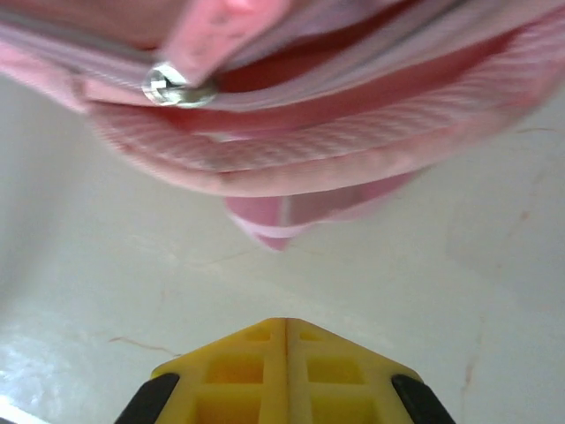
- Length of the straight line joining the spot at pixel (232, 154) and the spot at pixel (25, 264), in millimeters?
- Estimated: 149 mm.
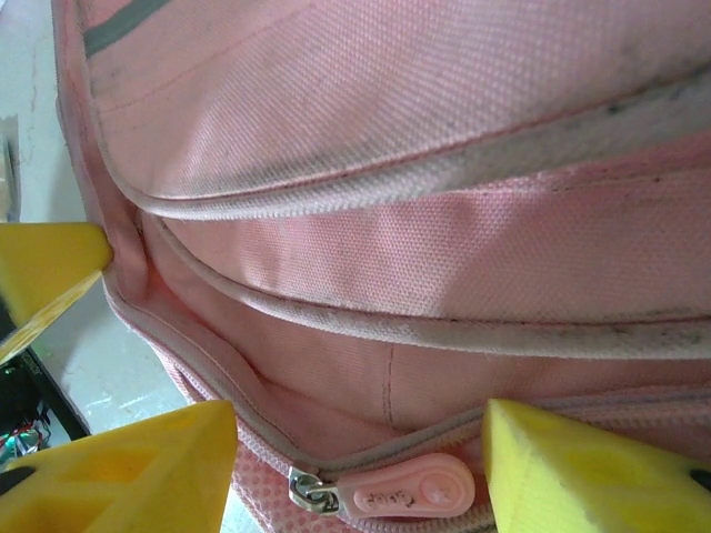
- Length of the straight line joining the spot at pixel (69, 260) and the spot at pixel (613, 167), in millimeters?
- Estimated: 164 mm.
